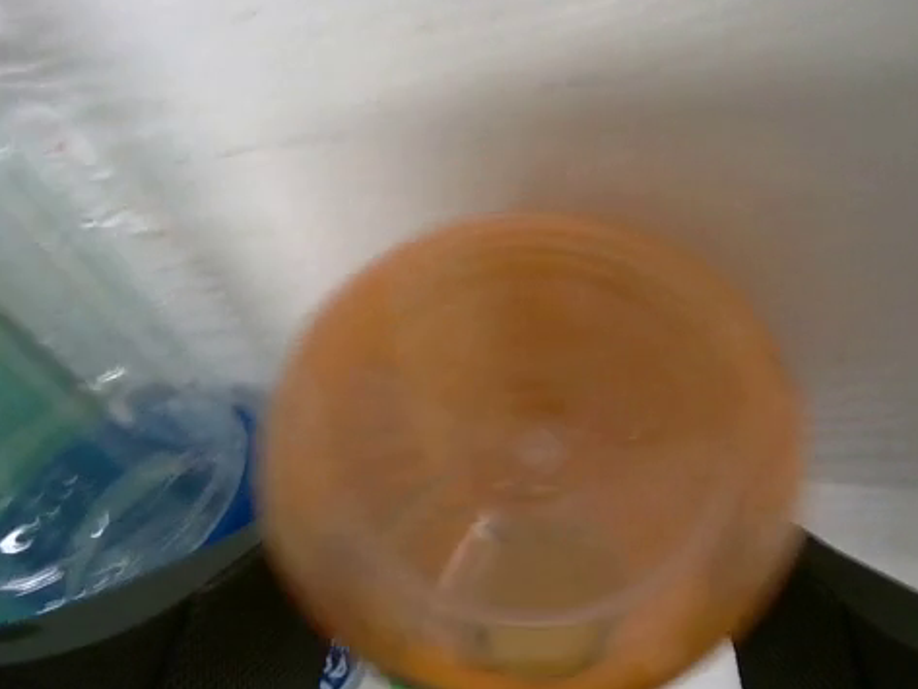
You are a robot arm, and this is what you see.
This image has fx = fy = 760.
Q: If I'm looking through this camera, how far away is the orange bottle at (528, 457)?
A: 0.128 metres
